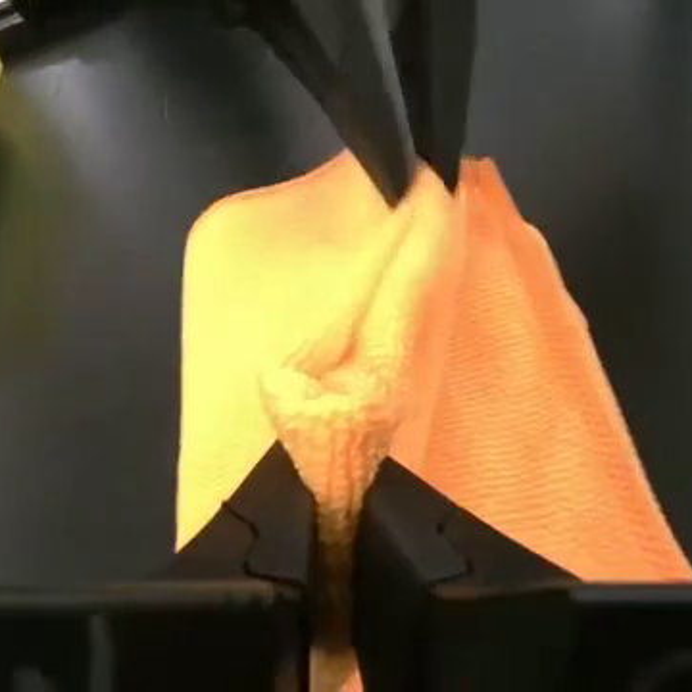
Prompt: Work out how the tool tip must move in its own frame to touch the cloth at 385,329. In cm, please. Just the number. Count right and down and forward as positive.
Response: [1.2, -2.1, 1.1]

